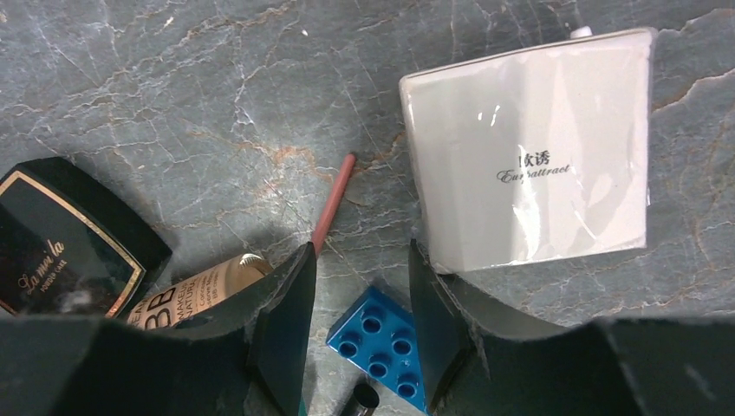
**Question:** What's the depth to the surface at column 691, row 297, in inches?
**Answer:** 6.0

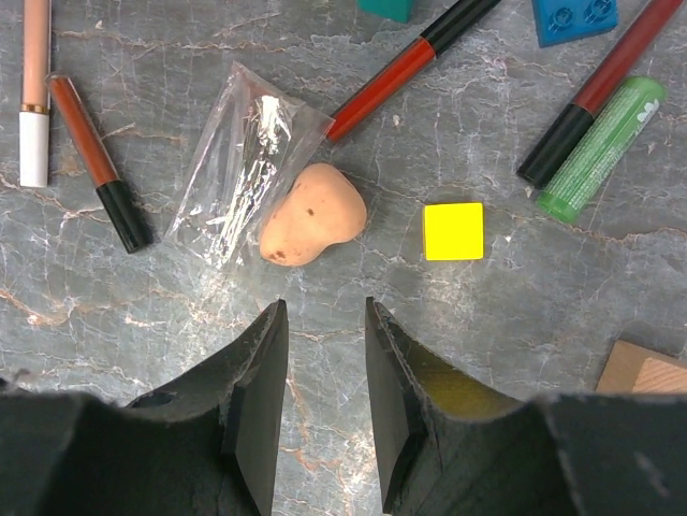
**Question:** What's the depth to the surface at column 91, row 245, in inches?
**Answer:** 10.1

